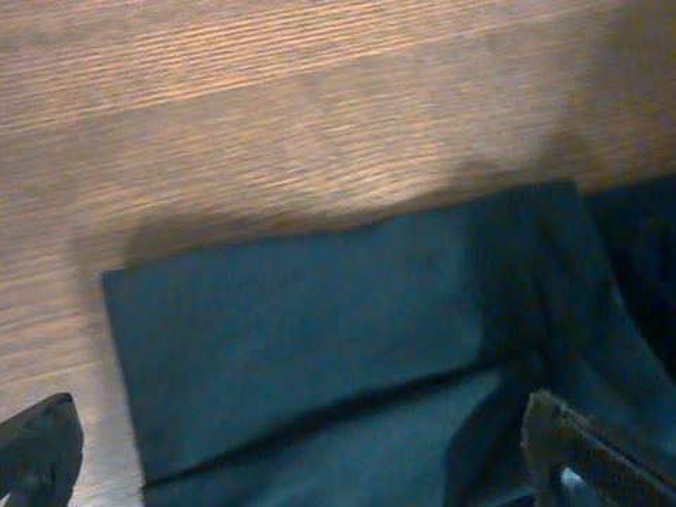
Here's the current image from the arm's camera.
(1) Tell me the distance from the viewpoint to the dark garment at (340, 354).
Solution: The distance from the camera to the dark garment at (340, 354) is 19.5cm.
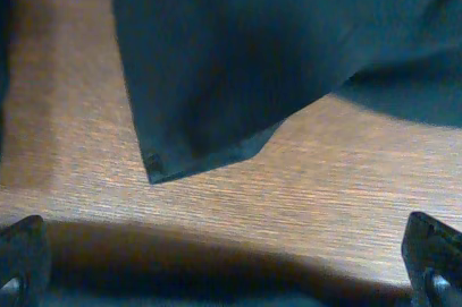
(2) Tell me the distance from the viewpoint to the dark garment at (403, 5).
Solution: The distance from the camera to the dark garment at (403, 5) is 16.1cm.
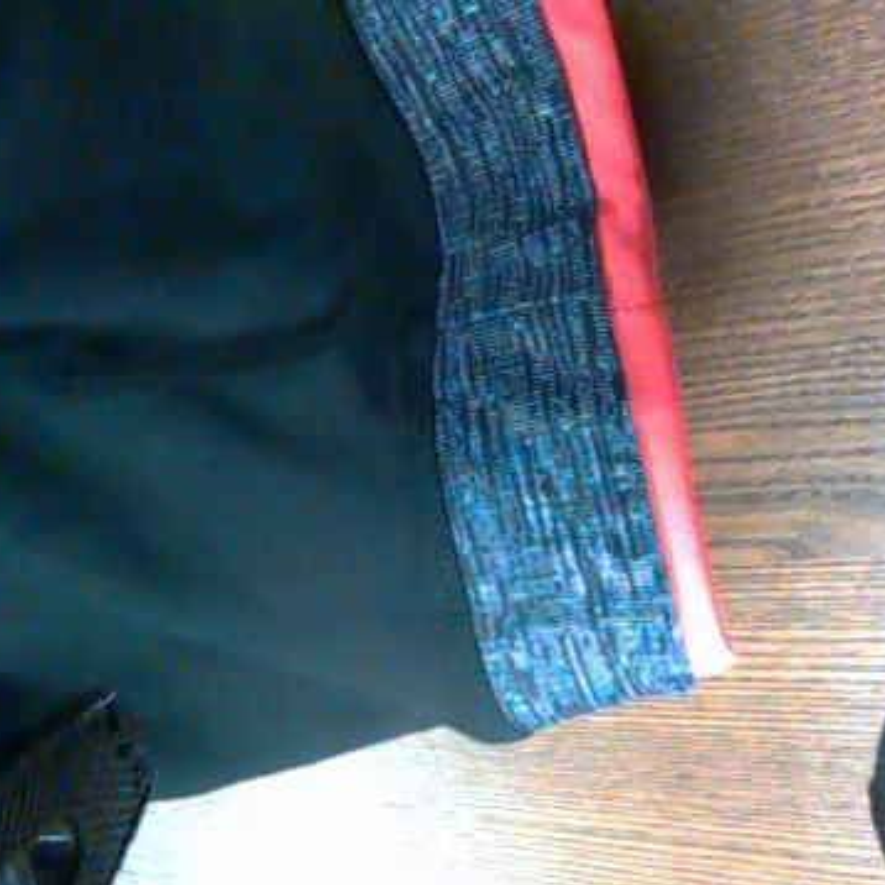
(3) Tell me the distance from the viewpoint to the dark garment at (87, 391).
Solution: The distance from the camera to the dark garment at (87, 391) is 18.0cm.
